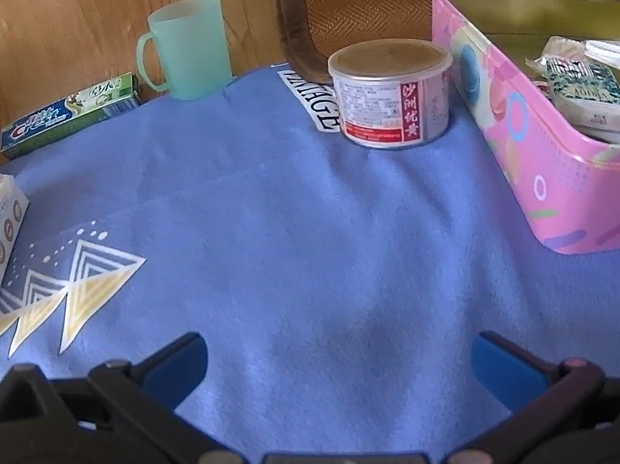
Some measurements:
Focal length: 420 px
Q: In a selfie-style mirrored version of this photo, is the teal mug on the right side?
A: yes
Q: Is the teal mug less or more of a hazard to an arm working on the right side of the view than to one on the left?
A: less
Q: With the camera turning leftward, would whatever is at the centre of the current view leave the shot later or earlier than the pink tin near <585, 195>?
A: later
